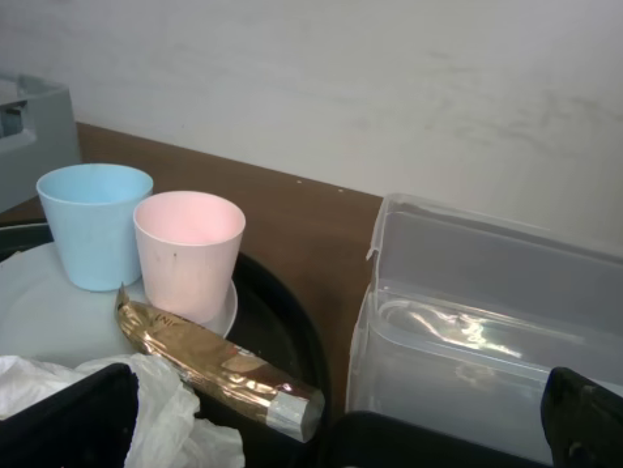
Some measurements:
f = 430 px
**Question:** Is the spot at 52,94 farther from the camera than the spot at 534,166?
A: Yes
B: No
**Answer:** B

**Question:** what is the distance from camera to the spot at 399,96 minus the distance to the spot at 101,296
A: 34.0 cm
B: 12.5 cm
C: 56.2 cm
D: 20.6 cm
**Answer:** D

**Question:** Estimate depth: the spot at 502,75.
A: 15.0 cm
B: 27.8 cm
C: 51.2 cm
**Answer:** C

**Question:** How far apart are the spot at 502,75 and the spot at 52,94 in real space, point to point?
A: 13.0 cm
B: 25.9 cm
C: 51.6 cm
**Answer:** C

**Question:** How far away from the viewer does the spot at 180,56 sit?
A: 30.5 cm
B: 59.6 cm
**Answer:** B

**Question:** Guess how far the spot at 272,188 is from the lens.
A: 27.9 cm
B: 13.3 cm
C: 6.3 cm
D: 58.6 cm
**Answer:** D

